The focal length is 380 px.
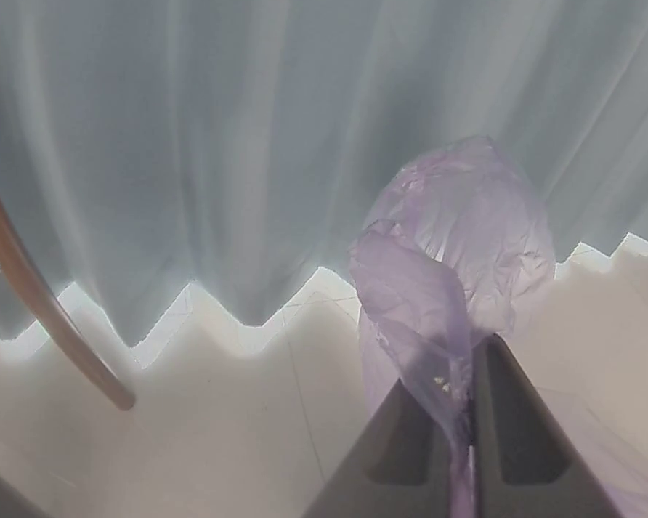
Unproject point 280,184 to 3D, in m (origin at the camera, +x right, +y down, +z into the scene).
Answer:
(-0.045, -0.072, 0.387)

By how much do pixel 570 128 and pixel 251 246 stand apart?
16.96 inches

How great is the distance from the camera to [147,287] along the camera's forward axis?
1.662 ft

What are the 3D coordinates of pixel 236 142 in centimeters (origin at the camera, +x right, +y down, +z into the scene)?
(-8.0, -9.7, 33.3)

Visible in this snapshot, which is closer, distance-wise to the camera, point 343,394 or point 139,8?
point 139,8

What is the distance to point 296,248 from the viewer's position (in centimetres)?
50.7

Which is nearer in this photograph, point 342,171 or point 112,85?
point 112,85

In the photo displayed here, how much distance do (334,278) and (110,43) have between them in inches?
19.71

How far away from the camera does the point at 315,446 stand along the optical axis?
0.510m

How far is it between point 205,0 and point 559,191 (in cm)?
60.8

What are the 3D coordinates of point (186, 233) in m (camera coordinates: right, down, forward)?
(-0.183, -0.027, 0.520)

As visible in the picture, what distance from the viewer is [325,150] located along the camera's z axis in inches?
16.32

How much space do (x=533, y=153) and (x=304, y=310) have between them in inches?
17.04

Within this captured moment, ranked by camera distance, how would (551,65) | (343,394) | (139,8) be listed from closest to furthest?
1. (139,8)
2. (551,65)
3. (343,394)

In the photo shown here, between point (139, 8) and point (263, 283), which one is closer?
point (139, 8)

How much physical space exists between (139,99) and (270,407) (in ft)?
1.335

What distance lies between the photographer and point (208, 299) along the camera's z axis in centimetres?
63.5

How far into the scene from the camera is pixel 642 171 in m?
0.553

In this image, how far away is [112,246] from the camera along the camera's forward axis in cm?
41.7

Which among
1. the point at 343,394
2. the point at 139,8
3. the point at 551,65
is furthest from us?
the point at 343,394

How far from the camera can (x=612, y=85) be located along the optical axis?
0.342 metres

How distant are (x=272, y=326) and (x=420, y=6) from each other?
0.495 m

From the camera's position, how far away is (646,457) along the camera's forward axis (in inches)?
18.41
